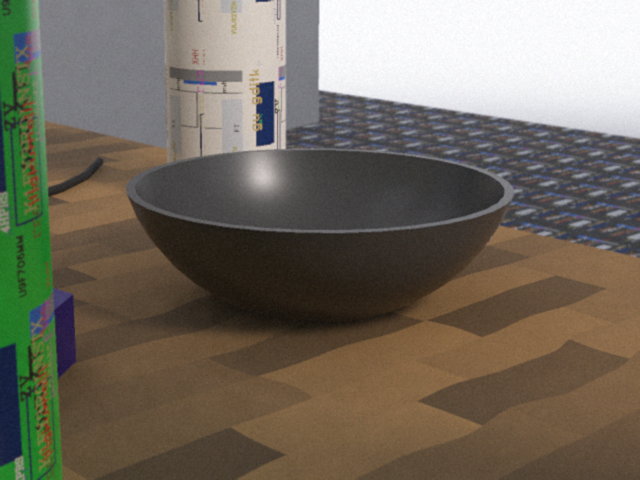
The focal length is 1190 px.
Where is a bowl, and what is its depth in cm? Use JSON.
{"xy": [319, 201], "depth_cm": 44.9}
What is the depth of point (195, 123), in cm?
51.2
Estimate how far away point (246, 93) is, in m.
0.509
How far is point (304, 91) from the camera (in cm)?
545.3
